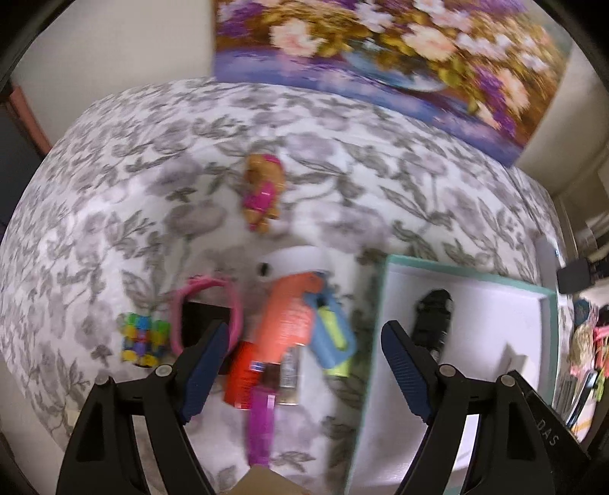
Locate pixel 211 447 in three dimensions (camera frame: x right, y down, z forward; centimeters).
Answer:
(-7.9, 16.0, 14.3)

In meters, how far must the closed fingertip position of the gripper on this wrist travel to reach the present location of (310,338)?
0.035

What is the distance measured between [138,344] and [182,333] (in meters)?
0.047

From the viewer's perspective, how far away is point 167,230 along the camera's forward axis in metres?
0.213

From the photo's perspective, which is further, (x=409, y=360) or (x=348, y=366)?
(x=348, y=366)

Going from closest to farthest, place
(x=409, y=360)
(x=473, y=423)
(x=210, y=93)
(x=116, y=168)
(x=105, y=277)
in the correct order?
(x=409, y=360)
(x=473, y=423)
(x=105, y=277)
(x=116, y=168)
(x=210, y=93)

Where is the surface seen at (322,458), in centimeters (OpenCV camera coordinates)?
(1.6, 16.7, 14.6)

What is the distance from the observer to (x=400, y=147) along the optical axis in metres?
0.272

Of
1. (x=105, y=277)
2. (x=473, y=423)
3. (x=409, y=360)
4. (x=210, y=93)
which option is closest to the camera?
(x=409, y=360)

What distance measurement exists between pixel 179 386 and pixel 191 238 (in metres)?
0.173

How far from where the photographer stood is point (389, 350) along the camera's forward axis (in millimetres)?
102

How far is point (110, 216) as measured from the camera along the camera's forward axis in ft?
0.707

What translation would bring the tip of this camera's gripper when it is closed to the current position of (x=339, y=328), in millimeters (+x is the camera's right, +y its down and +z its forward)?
(27, 15, 38)

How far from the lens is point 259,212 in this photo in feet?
0.642

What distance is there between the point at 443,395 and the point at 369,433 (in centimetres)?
13.7

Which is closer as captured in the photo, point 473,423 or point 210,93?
point 473,423

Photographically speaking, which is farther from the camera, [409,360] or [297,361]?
[297,361]

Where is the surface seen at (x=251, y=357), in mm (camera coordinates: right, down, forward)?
(-38, 69, 157)

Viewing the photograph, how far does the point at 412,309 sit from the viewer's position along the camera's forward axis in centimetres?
19.4

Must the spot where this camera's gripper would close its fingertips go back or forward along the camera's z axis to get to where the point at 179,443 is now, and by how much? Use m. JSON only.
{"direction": "back", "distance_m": 0.089}

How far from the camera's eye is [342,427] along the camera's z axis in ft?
0.518

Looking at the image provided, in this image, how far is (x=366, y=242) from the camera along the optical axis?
8.57 inches

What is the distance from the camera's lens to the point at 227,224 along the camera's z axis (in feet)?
0.714

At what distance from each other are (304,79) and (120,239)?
1.191ft

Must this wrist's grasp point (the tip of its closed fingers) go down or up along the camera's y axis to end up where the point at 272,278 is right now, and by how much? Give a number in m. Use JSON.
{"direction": "up", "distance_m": 0.024}

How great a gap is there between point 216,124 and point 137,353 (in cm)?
29.9

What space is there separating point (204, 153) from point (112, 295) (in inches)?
7.52
